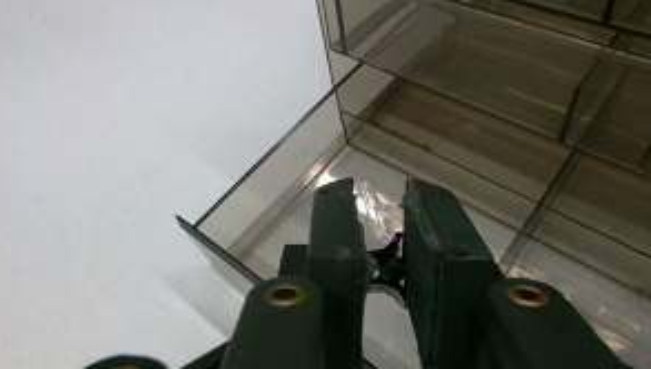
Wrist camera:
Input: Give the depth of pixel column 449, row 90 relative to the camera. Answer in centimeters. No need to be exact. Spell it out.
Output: Fourteen centimetres.
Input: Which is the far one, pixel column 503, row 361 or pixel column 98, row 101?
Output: Pixel column 98, row 101.
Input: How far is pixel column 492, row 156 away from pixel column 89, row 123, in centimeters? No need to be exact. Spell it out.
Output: Seventeen centimetres.
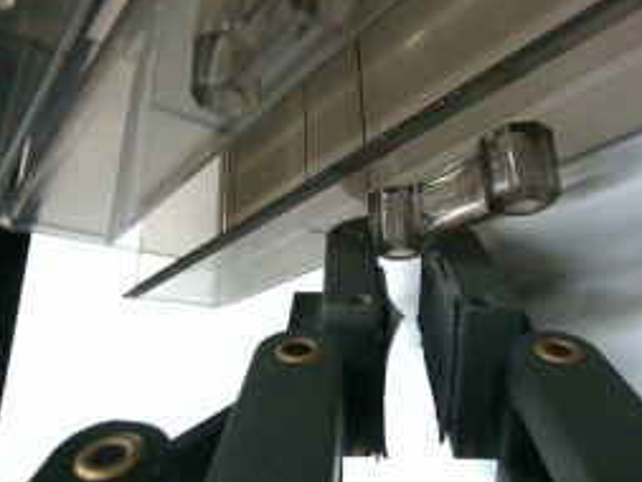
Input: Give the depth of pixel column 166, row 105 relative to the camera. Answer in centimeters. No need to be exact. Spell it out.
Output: Ten centimetres.
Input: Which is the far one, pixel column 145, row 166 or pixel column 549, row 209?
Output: Pixel column 145, row 166.
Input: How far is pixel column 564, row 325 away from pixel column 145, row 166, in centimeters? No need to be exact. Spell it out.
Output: Nine centimetres.
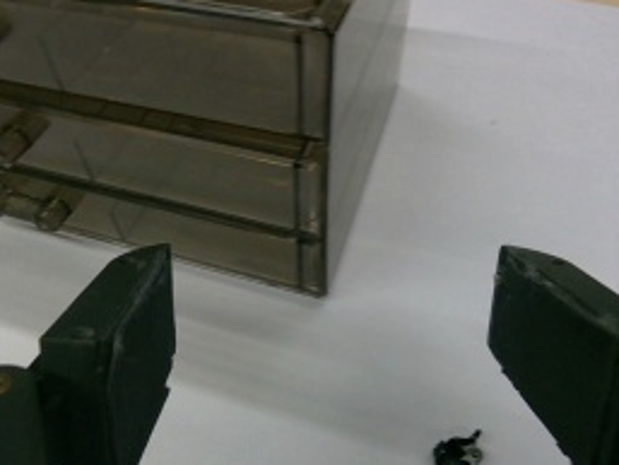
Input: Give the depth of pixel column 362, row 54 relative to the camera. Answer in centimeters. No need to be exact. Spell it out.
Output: Fifteen centimetres.
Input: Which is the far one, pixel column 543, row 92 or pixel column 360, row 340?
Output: Pixel column 543, row 92.
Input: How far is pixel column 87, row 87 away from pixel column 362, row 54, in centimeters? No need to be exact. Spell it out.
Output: Eight centimetres.
